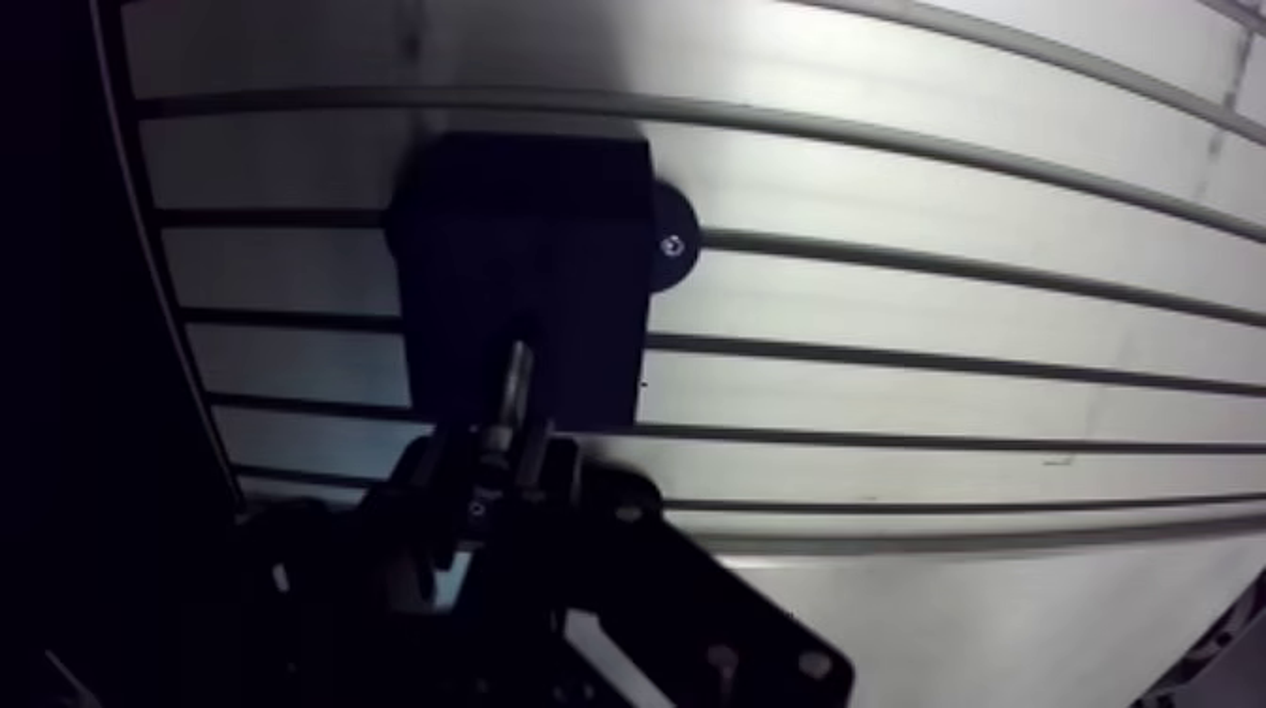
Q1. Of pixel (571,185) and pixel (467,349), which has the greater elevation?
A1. Pixel (467,349) is higher.

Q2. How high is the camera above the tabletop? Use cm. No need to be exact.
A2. The camera is at 25 cm.

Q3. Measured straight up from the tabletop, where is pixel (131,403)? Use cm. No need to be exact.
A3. It's 3 cm up.

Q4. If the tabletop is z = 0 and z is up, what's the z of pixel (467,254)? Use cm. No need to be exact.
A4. It's 7 cm up.

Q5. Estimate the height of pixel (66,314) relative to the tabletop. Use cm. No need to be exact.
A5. It's 4 cm up.

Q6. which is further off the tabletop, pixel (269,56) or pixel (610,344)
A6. Pixel (610,344) is higher.

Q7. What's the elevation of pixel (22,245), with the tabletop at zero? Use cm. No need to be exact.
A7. It's 5 cm up.

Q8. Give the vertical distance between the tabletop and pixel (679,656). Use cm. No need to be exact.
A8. It's 19 cm up.

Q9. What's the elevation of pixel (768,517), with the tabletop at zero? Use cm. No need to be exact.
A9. It's 0 cm up.

